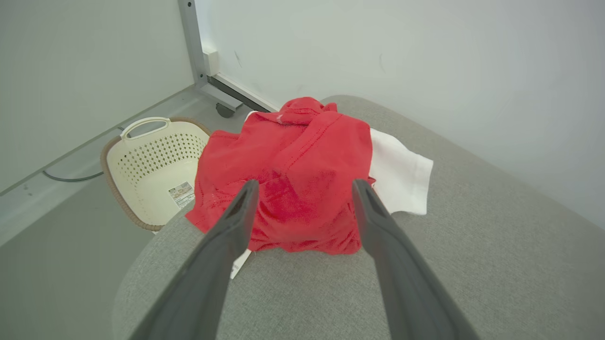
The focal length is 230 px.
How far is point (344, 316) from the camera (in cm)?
21.0
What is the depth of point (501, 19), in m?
0.379
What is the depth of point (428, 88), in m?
0.506
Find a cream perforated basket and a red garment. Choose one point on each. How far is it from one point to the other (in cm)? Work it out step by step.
Cream perforated basket: at (144, 124), depth ≈ 60.7 cm
Red garment: at (293, 161), depth ≈ 19.6 cm
Offset in the image plane ≈ 44.3 cm
Depth offset = 60.7 - 19.6 = 41.1 cm
Total distance = √(offset in the image plane² + depth offset²) = √(44.3² + 41.1²) = 60.4 cm
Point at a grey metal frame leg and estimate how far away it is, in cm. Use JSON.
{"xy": [189, 47], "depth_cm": 69.9}
